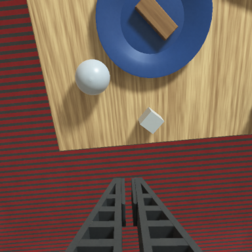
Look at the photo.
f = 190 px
### Can you tell if the plate at (145, 42) is more than 300 millimetres away from the camera? Write 1 for yes and 0 for no.
1

### what is distance of the ball at (92, 76) to the camera
A rough figure will do. Write numbers in words.
three hundred thirty-seven millimetres

### Distance from the plate at (145, 42) to the block at (156, 18)? A rough figure will do. Write numbers in words.
forty-seven millimetres

### Tell me the distance from the camera to the point at (56, 142). A rough figure will do. Write numbers in words.
one thousand one hundred twenty-four millimetres

